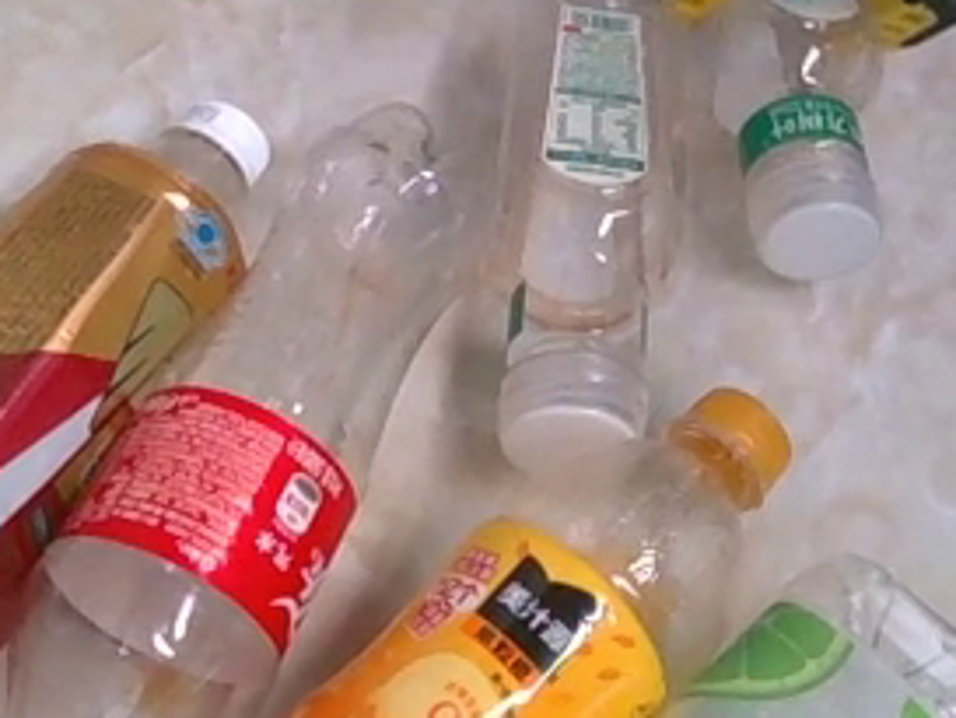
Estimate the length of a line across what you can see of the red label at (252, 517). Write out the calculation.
Real size ~ 5.8 cm
Endpoints: (118, 445), (330, 560)
Size in pixels = sqrt((330 - 118)**2 + (560 - 445)**2) = 241 px
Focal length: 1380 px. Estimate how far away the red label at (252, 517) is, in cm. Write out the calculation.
Distance from the camera = focal length * real size / size in pixels = 1380 * 5.8 / 241 = 33.2 cm
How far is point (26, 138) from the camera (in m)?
0.467
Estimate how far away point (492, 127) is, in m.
0.494
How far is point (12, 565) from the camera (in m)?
0.325
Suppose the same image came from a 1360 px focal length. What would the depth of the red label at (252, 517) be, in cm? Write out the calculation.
Distance from the camera = focal length * real size / size in pixels = 1360 * 5.8 / 241 = 32.7 cm
